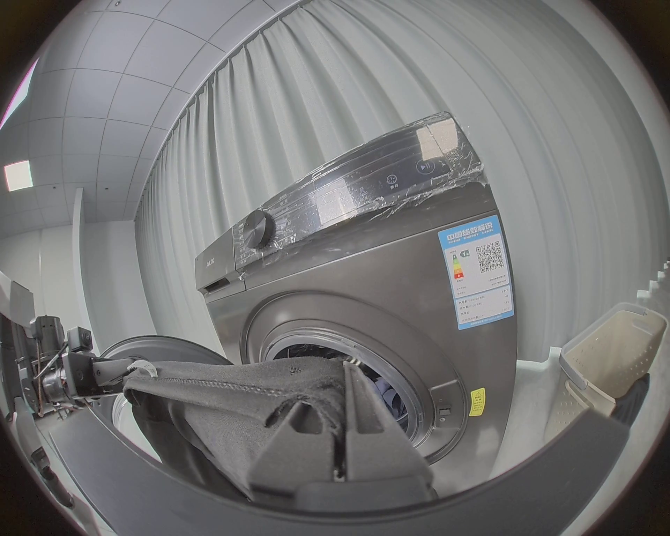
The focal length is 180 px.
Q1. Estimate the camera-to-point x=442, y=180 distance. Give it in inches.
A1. 6.0

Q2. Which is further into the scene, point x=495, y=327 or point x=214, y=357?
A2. point x=214, y=357

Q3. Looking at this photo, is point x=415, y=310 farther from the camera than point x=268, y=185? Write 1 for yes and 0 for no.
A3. 0

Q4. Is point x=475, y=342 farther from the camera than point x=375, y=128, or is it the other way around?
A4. point x=375, y=128

